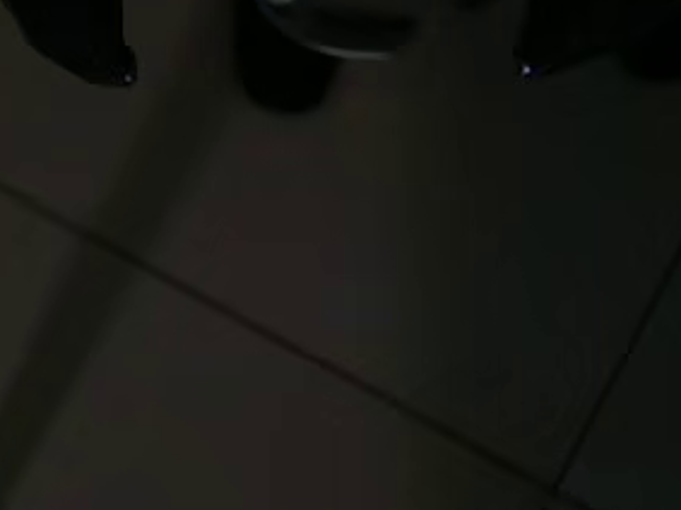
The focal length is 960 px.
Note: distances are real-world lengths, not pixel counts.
| range pixel (309, 313) to pixel (249, 208) | 8.6 cm |
| distance between pixel (152, 196) and pixel (164, 292) | 6.9 cm |
| spatial distance pixel (215, 282) to pixel (126, 220) | 7.8 cm |
| viewer distance to pixel (164, 292) | 67.3 cm |
| pixel (152, 196) depth | 66.9 cm |
| pixel (439, 460) distance to camera | 69.7 cm |
